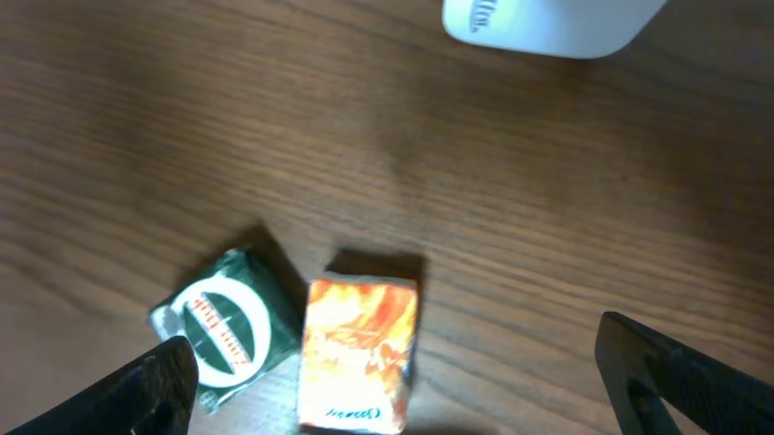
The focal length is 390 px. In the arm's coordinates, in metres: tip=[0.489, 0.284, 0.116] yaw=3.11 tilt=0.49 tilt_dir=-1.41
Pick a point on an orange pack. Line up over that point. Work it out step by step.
Orange pack: at (360, 308)
Where the gripper would land: (403, 299)
Offset right in the image ≈ -0.020 m
Offset up in the image ≈ -0.005 m
Image right, in the arm's axes = (cos(yaw), sin(yaw)) = (cos(3.11), sin(3.11)) = (-1.000, 0.032)
Image up, in the arm's axes = (-sin(yaw), cos(yaw)) = (-0.032, -1.000)
Move = offset right × image right + offset up × image up = -0.020 × (-1.000, 0.032) + (-0.005) × (-0.032, -1.000) = (0.020, 0.004) m
Goal = tip + move = (0.489, 0.284) + (0.020, 0.004) = (0.509, 0.288) m
Distance to move = √(0.020² + 0.004²) = 0.02040 m
Lined up before moving (within 0.02 m)? 0.02040 ≥ 0.02, so no
